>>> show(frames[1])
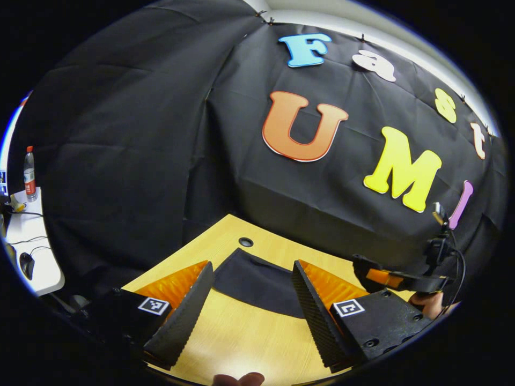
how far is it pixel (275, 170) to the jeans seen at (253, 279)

45.0 cm

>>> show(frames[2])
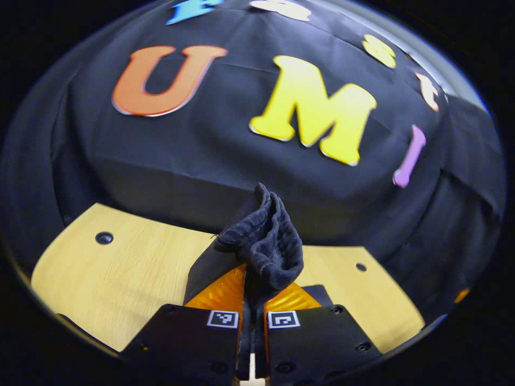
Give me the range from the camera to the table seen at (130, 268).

23.7 cm

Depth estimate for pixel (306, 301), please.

7.4 cm

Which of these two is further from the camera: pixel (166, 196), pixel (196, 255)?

Pixel (166, 196)

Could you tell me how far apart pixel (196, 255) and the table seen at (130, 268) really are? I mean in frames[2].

16.1 cm

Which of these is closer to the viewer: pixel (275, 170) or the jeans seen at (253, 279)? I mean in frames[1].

The jeans seen at (253, 279)

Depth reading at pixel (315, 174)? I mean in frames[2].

47.1 cm

